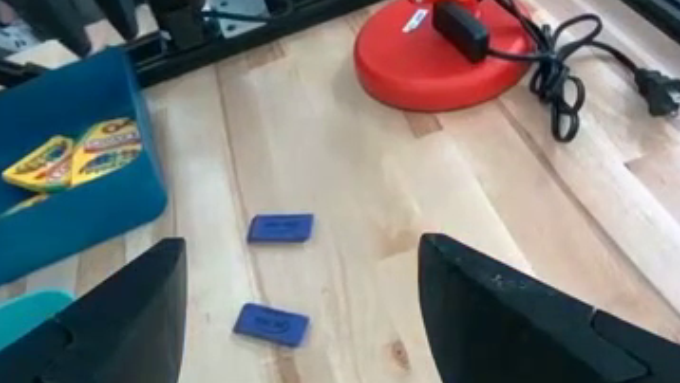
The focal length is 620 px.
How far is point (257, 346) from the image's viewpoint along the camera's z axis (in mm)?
395

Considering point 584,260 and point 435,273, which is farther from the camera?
point 584,260

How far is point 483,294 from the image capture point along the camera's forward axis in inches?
3.46

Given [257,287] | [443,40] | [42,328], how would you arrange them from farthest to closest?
1. [443,40]
2. [257,287]
3. [42,328]

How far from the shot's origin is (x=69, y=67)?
0.553 m

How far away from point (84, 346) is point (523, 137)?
1.432ft

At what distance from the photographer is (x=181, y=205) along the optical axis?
0.495 m

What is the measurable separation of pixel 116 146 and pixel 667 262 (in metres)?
0.412

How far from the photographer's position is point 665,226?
39.7cm

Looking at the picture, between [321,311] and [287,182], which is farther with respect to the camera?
[287,182]

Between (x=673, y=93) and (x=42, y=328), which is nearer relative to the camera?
(x=42, y=328)

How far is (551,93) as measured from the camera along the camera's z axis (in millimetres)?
471

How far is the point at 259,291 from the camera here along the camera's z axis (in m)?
0.423

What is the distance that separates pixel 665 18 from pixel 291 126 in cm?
30.2

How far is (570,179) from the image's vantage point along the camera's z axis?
434 millimetres

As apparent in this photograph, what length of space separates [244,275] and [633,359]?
1.246 feet

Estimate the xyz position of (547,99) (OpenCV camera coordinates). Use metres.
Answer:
(0.151, -0.069, 0.478)

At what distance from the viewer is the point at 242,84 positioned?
59.2cm

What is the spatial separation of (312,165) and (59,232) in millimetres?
205

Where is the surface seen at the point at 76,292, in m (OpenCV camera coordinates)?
(-0.202, 0.078, 0.456)

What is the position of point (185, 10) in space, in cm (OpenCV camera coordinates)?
(-15.2, -17.8, 58.6)

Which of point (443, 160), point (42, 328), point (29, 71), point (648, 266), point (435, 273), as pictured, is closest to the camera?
point (42, 328)

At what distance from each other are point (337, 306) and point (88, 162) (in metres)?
0.258
